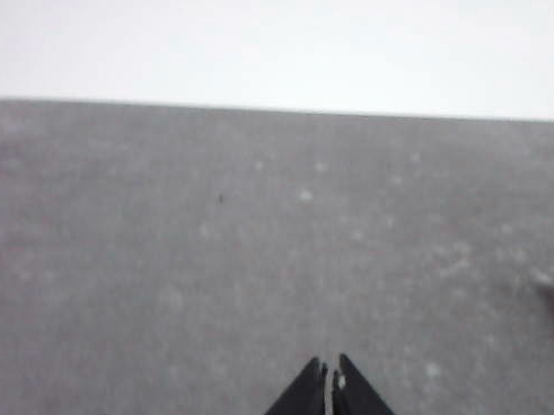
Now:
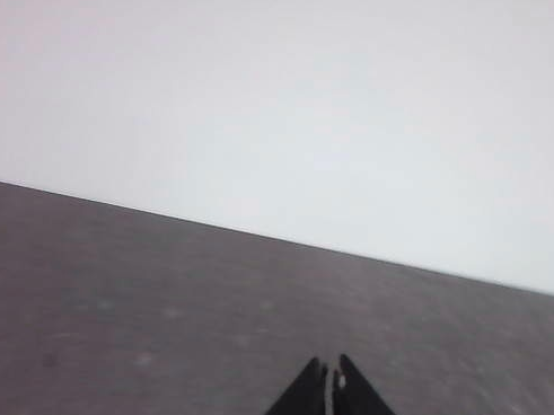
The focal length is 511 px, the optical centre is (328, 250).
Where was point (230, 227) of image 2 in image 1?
[360, 109]
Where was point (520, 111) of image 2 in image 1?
out of view
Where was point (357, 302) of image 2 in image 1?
[510, 148]
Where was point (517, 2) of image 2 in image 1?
out of view
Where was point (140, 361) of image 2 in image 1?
[297, 196]
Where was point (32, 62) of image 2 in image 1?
out of view
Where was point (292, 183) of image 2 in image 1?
[416, 44]
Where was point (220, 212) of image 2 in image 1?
[348, 94]
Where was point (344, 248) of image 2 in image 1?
[484, 112]
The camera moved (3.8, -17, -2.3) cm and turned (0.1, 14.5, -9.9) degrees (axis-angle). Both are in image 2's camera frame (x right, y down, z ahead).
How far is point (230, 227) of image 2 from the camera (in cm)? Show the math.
Same point in image 1: (360, 109)
Lens distortion: small
Corrected for the turn = (360, 109) rotated by (-0.1, -14.5, 9.9) degrees = (254, 105)
Disparity in y = 105 - 227 = -122 px
Pixels from centre = 105 - 250 = -145 px
Depth = (focal length * move down - pixels from centre * move ahead) / disparity = (511 * (-17) - (-145) * (-2.3)) / (-122) = (-8687 - 333.5) / (-122) = -9020.5 / (-122) = 73.9 cm
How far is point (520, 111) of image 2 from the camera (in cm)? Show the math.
Same point in image 1: out of view, so can't triangulate
Depth: about 72.4 cm
